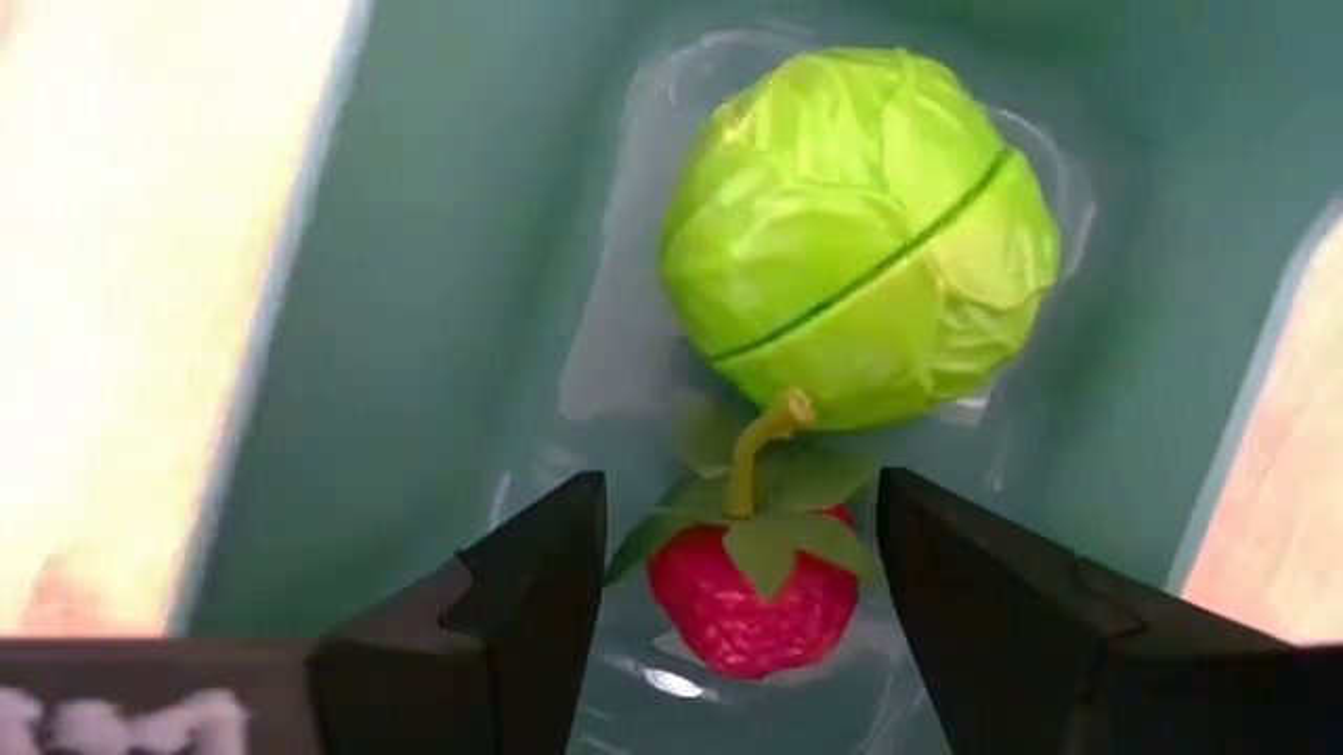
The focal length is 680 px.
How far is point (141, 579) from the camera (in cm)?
13.2
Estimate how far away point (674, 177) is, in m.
0.121
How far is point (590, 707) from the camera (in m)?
0.122
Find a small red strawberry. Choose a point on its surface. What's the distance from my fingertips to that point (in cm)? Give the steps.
Where the fingertips would meet: at (739, 494), depth ≈ 10.9 cm
Small red strawberry: at (758, 563), depth ≈ 9.0 cm
Forward = object depth - fingertip depth = 9.0 - 10.9 = -1.9 cm
Right of the fingertips ≈ 0.1 cm
Down from the fingertips ≈ 0.6 cm
Distance = √(forward² + right² + down²) = √((-1.9)² + 0.1² + 0.6²) = 2.0 cm
